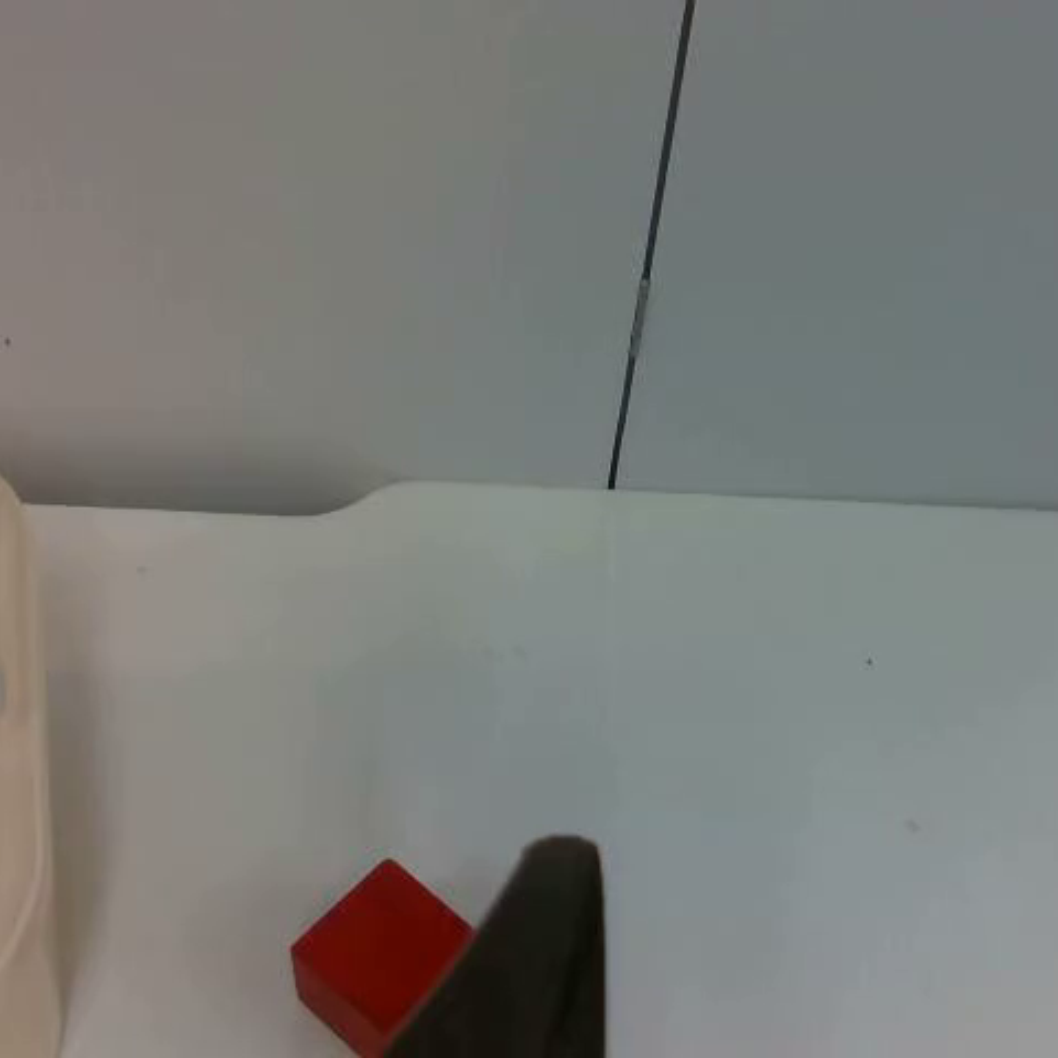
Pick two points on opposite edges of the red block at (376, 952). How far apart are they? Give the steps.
Actual size ≈ 6.3 cm
Endpoints: (321, 1019), (429, 890)
Size in the image = sqrt((429 - 321)^2 + (1019 - 890)^2) = 168 px
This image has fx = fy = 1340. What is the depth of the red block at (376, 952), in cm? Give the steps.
Distance from the camera = focal length * actual size / size in the image = 1340 * 6.3 / 168 = 50.2 cm
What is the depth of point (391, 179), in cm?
57.4
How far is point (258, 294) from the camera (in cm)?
61.6
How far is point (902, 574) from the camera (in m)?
0.72
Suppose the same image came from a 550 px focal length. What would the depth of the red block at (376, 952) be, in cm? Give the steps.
Distance from the camera = focal length * actual size / size in the image = 550 * 6.3 / 168 = 20.6 cm
